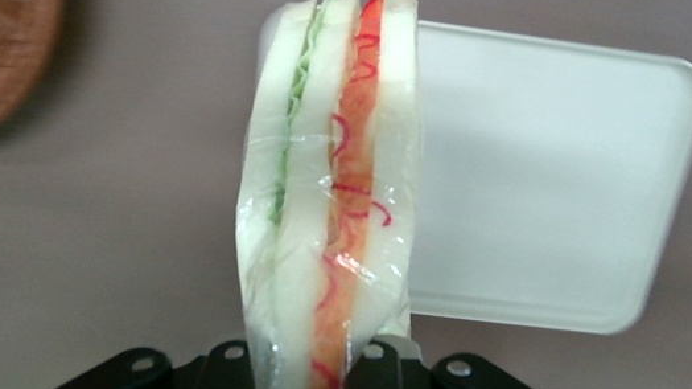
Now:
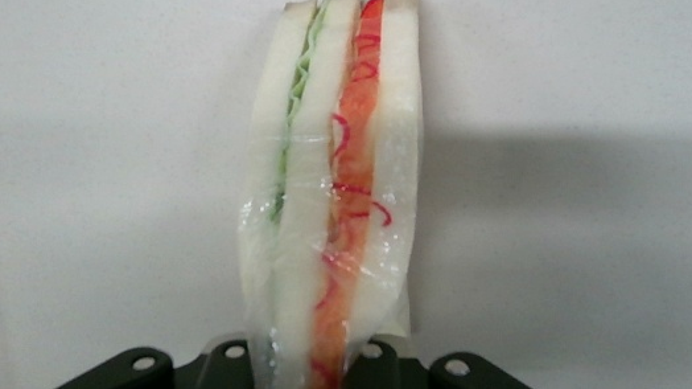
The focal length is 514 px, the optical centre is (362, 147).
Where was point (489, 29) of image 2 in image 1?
[533, 118]
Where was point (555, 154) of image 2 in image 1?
[550, 173]
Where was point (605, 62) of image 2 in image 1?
[576, 138]
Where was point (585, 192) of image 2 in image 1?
[559, 191]
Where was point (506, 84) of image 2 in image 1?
[535, 141]
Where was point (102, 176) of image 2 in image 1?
hidden
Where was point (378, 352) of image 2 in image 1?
on the gripper
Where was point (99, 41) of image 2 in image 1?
hidden
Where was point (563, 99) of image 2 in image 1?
[557, 151]
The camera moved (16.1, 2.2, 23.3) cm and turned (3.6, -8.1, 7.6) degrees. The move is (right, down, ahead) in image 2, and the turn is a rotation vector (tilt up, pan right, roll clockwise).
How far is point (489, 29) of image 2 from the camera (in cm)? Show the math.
In image 1: (533, 118)
Lens distortion: small
Corrected for the turn = (533, 118) rotated by (-3.6, 8.1, -7.6) degrees = (614, 121)
Disparity in x = 614 − 489 = 125 px
Pixels from centre = 614 − 362 = 252 px
Depth = (focal length × move right − pixels from centre × move ahead) ÷ disparity = (514 × 16.1 − 252 × 23.3) ÷ 125 = (8275.4 − 5871.6) ÷ 125 = 2403.8 ÷ 125 = 19.2 cm
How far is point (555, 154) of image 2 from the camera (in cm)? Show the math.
In image 1: (550, 173)
Lens distortion: small
Corrected for the turn = (550, 173) rotated by (-3.6, 8.1, -7.6) degrees = (642, 176)
Disparity in x = 642 − 555 = 87 px
Pixels from centre = 642 − 362 = 280 px
Depth = (focal length × move right − pixels from centre × move ahead) ÷ disparity = (514 × 16.1 − 280 × 23.3) ÷ 87 = (8275.4 − 6524) ÷ 87 = 1751.4 ÷ 87 = 20.1 cm
